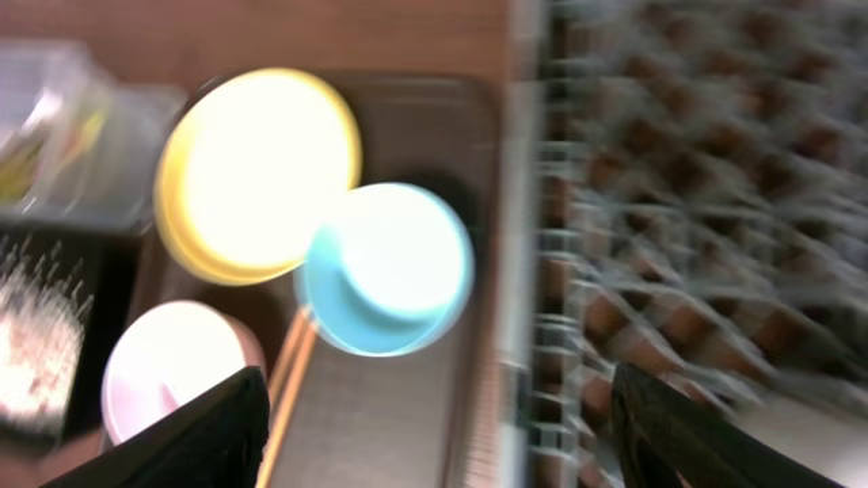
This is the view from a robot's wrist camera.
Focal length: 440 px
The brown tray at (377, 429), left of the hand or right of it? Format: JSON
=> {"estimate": "left"}
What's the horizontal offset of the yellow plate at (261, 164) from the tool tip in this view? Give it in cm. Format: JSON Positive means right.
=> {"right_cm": -15.1}
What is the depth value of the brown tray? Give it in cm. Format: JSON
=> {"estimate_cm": 32.9}
